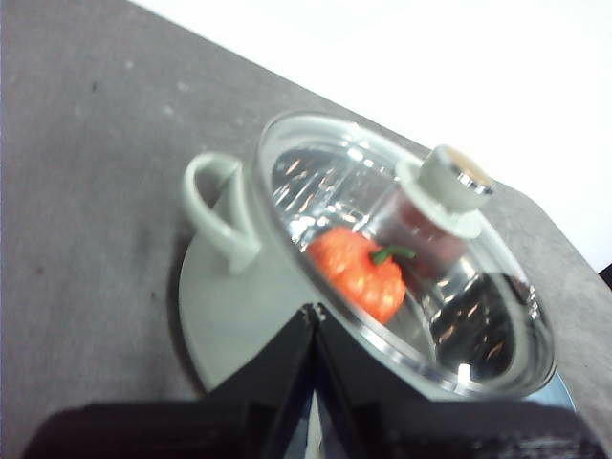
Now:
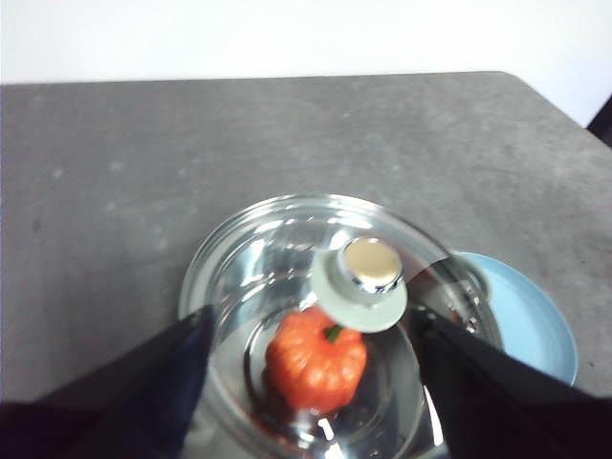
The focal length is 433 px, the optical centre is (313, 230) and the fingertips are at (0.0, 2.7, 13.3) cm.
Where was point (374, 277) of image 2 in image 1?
[469, 175]
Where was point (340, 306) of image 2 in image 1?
[425, 200]
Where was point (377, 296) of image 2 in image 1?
[465, 195]
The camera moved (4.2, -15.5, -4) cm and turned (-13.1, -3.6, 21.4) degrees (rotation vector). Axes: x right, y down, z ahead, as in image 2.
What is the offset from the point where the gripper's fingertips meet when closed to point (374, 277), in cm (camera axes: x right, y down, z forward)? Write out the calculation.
Same point in image 1: (469, 175)
Lens distortion: small
With the camera's turn undone = (469, 175) rotated by (13.1, 3.6, -21.4) degrees = (459, 3)
Shift in y = 3 - 277 = -274 px
Pixels from centre = 3 - 230 = -227 px
Depth = (focal length * move down - pixels from centre * move ahead) / shift = (433 * (-15.5) - (-227) * (-4)) / (-274) = (-6711.5 - 908) / (-274) = -7619.5 / (-274) = 27.8 cm
Right of the camera = (x - centre x) * depth / focal length = (374 - 313) * 27.8 / 433 = 3.9 cm
Down from the camera = (y - centre y) * depth / focal length = (277 - 230) * 27.8 / 433 = 3.0 cm
From the fingertips = (right, down, depth) - fingertips = (3.9, 3.0, 27.8) - (0.0, 2.7, 13.3) = (3.9, 0.3, 14.5) cm
Is that point where the fingertips would close? no
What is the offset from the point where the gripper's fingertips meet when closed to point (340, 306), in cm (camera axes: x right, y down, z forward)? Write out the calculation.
Same point in image 1: (425, 200)
Lens distortion: small
With the camera's turn undone = (425, 200) rotated by (13.1, 3.6, -21.4) degrees = (422, 50)
Shift in y = 50 - 306 = -256 px
Pixels from centre = 50 - 230 = -180 px
Depth = (focal length * move down - pixels from centre * move ahead) / shift = (433 * (-15.5) - (-180) * (-4)) / (-256) = (-6711.5 - 720) / (-256) = -7431.5 / (-256) = 29.0 cm
Right of the camera = (x - centre x) * depth / focal length = (340 - 313) * 29.0 / 433 = 1.8 cm
Down from the camera = (y - centre y) * depth / focal length = (306 - 230) * 29.0 / 433 = 5.1 cm
From the fingertips = (right, down, depth) - fingertips = (1.8, 5.1, 29.0) - (0.0, 2.7, 13.3) = (1.8, 2.4, 15.7) cm
Is that point where the fingertips would close? no
